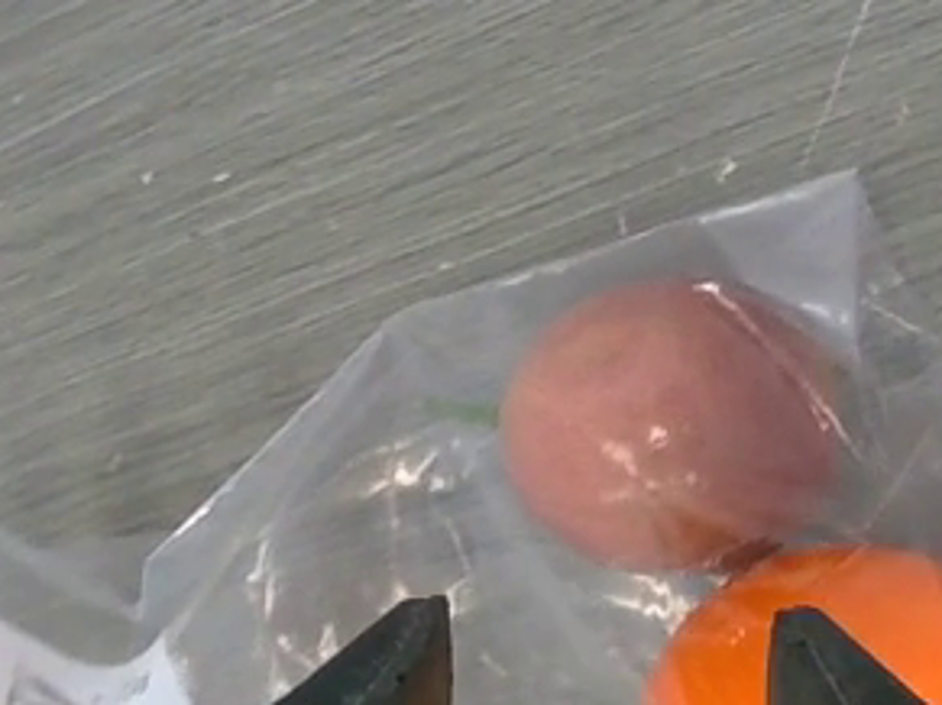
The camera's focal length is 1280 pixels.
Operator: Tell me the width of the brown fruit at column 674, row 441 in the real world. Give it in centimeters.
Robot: 6.2 cm.
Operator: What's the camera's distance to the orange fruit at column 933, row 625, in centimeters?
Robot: 20.8 cm.
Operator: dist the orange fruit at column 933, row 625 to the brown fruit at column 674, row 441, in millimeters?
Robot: 54 mm.
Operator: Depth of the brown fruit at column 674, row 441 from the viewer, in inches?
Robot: 8.7 in.
